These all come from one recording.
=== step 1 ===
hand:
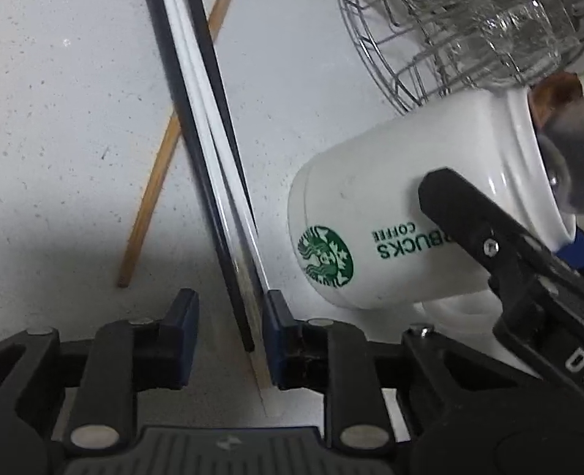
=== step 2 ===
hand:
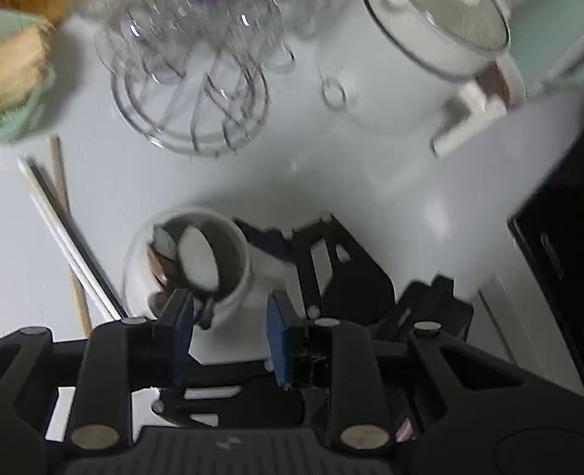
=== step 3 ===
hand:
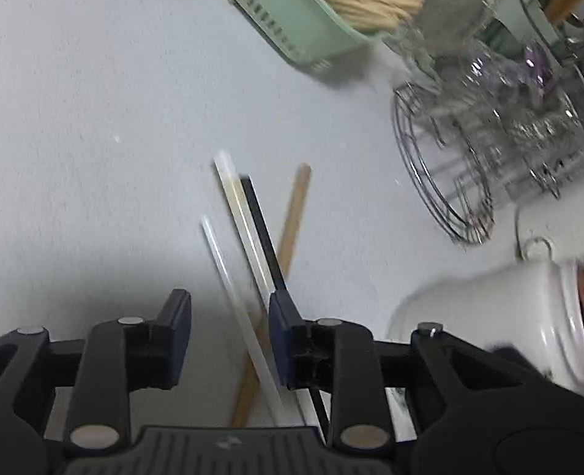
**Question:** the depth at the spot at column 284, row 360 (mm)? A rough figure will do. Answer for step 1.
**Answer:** Around 109 millimetres.

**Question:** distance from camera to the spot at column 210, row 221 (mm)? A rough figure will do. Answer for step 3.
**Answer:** It's roughly 224 millimetres from the lens.

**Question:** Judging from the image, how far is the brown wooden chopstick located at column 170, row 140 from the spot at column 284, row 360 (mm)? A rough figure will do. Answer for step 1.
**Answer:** Estimated: 117 millimetres.

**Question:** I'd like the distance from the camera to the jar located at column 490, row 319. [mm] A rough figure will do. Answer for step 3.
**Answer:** Looks like 232 millimetres.

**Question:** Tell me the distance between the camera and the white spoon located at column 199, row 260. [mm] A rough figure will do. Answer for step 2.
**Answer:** I'd say 277 millimetres.

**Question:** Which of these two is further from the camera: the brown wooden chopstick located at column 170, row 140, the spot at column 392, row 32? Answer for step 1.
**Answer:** The spot at column 392, row 32, I'd say.

